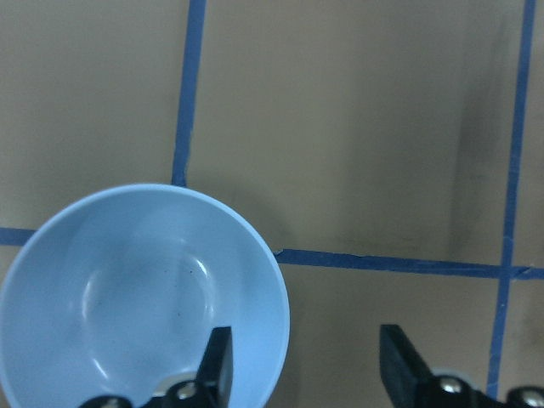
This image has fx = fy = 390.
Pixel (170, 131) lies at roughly 9.6 inches from the camera.
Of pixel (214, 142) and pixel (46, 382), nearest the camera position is pixel (46, 382).
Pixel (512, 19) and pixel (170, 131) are 10.4 inches apart.
